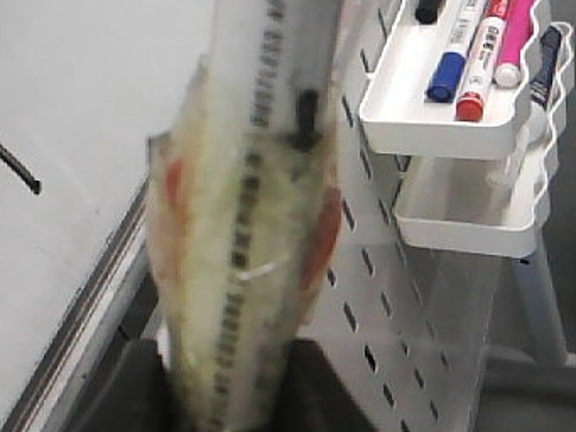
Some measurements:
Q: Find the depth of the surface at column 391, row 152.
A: That's 0.489 m.
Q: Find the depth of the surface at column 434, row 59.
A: That's 0.523 m.
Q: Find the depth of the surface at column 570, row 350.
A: That's 1.133 m.
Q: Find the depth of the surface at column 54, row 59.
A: That's 0.245 m.
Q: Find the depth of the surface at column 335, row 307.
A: That's 0.457 m.
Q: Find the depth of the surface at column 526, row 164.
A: That's 0.549 m.
